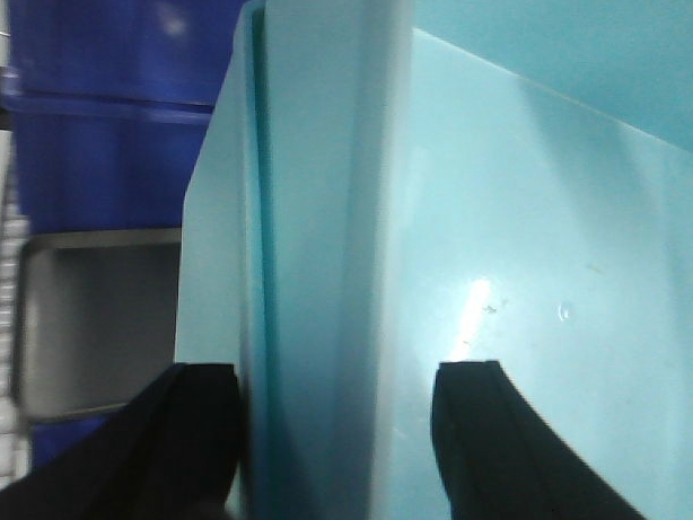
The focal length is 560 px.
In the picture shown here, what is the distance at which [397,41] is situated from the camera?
78 mm

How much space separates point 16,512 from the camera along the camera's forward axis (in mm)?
64

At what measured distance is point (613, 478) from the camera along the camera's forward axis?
0.834ft

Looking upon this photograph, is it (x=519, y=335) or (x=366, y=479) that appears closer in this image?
(x=366, y=479)

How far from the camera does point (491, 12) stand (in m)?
0.202

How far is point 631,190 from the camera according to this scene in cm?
27.7

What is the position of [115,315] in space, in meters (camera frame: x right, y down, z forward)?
(-0.219, 0.052, 0.527)

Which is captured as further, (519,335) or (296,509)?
(519,335)

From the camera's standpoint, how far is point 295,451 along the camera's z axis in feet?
0.341

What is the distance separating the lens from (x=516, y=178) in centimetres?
23.8

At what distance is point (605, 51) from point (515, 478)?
208 mm

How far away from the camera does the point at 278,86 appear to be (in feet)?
0.397

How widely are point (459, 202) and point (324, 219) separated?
13.4 cm

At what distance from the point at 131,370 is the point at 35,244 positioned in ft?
0.547

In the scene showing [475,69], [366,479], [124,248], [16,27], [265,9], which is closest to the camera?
[366,479]

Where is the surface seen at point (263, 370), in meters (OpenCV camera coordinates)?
(-0.017, 0.023, 0.116)

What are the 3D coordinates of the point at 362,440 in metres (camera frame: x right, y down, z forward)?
(0.002, 0.028, 0.087)

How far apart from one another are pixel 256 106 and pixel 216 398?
70 millimetres

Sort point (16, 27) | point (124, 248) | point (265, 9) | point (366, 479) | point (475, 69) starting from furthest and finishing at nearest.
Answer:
point (124, 248) → point (16, 27) → point (475, 69) → point (265, 9) → point (366, 479)

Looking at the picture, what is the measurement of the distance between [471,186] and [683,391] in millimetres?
160

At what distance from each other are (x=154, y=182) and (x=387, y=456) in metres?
0.505

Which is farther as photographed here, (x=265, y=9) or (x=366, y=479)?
(x=265, y=9)

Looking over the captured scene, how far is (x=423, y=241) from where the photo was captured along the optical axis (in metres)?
0.217
